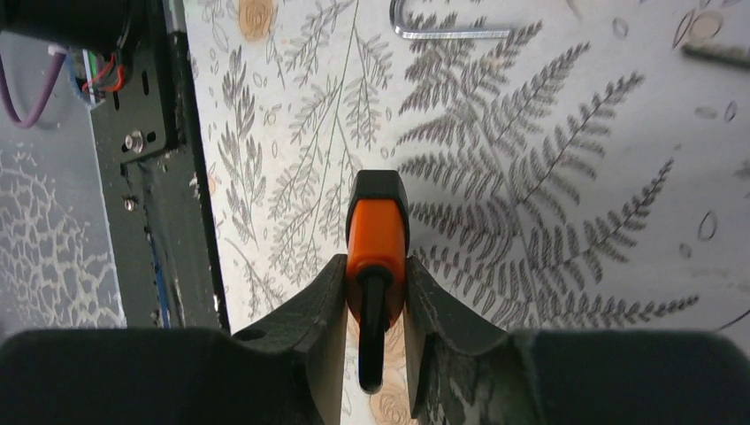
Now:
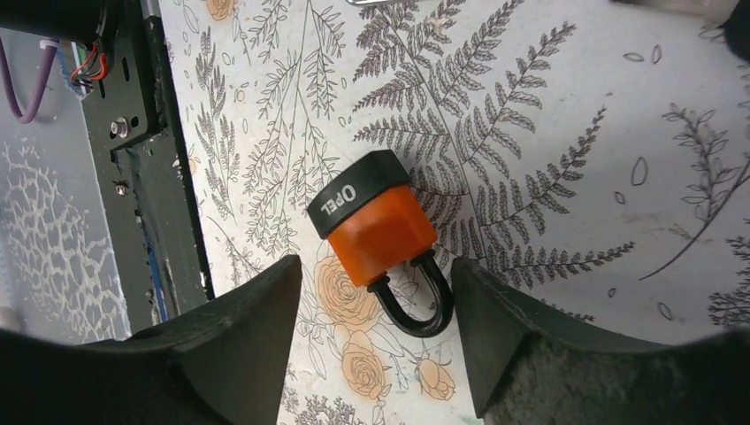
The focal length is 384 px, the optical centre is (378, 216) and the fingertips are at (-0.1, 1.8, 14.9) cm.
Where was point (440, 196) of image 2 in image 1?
[490, 236]
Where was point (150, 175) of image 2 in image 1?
[163, 192]
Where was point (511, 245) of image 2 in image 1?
[565, 291]
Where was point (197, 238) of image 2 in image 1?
[213, 260]
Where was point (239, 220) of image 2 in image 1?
[261, 244]
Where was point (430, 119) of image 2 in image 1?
[482, 158]
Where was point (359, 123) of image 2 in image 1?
[403, 156]
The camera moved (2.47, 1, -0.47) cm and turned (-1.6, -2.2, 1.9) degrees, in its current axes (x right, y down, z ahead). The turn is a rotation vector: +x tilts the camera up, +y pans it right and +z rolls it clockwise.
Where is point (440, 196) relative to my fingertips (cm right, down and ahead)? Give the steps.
In image 1: (490, 236)
Lens distortion: small
Corrected for the turn = (490, 236) rotated by (1.6, 2.2, -1.9) degrees = (507, 221)
Disparity in x = 507 − 440 = 67 px
Pixels from centre = 507 − 378 = 129 px
Depth = (focal length × move right − pixels from centre × move ahead) / disparity = (384 × 2.47 − 129 × (-0.47)) / 67 = (948.48 − (-60.63)) / 67 = 1009.11 / 67 = 15.1 cm
Right of the camera = (x − centre x) × depth / focal length = (440 − 378) × 15.1 / 384 = 2.4 cm
Down from the camera = (y − centre y) × depth / focal length = (196 − 216) × 15.1 / 384 = -0.8 cm
From the fingertips = (right, down, depth) − fingertips = (2.4, -0.8, 15.1) − (-0.1, 1.8, 14.9) = (2.5, -2.6, 0.2) cm
Between the fingers? no
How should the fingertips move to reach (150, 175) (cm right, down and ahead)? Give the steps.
In image 1: (163, 192)
Lens distortion: small
Corrected for the turn = (163, 192) rotated by (1.6, 2.2, -1.9) degrees = (181, 189)
Disparity in x = 181 − 150 = 31 px
Pixels from centre = 181 − 378 = -197 px
Depth = (focal length × move right − pixels from centre × move ahead) / disparity = (384 × 2.47 − (-197) × (-0.47)) / 31 = (948.48 − 92.59) / 31 = 855.89 / 31 = 27.6 cm
Right of the camera ≈ -16.6 cm
Down from the camera ≈ -3.0 cm
From the fingertips = (right, down, depth) − fingertips = (-16.6, -3.0, 27.6) − (-0.1, 1.8, 14.9) = (-16.5, -4.8, 12.7) cm
Between the fingers? no
